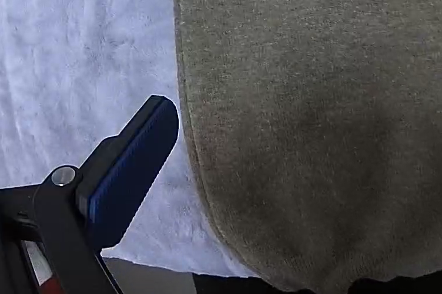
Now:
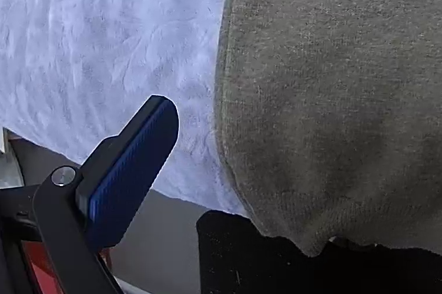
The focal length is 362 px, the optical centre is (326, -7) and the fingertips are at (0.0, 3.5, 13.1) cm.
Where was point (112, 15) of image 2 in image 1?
[74, 120]
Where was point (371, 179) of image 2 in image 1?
[374, 230]
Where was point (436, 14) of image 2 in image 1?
[404, 56]
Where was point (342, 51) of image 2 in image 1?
[313, 119]
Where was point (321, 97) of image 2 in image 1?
[304, 167]
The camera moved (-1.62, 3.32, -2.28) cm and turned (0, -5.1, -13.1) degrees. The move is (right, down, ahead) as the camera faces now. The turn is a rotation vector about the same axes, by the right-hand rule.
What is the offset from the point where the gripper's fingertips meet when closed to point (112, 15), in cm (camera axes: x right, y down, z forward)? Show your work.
In image 1: (74, 120)
Lens distortion: too large to triangulate
Depth by eye ≈ 24.5 cm
Right of the camera ≈ -16.6 cm
Down from the camera ≈ 1.7 cm
From the fingertips = (right, down, depth) − fingertips = (-16.6, 1.7, 24.5) − (0.0, 3.5, 13.1) = (-16.6, -1.8, 11.4) cm
Is that point where the fingertips would close? no
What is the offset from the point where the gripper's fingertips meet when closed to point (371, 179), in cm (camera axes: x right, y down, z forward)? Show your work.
In image 1: (374, 230)
Lens distortion: too large to triangulate
Depth by eye ≈ 21.0 cm
Right of the camera ≈ 2.9 cm
Down from the camera ≈ 12.0 cm
From the fingertips = (right, down, depth) − fingertips = (2.9, 12.0, 21.0) − (0.0, 3.5, 13.1) = (2.9, 8.5, 7.9) cm
Is that point where the fingertips would close? no
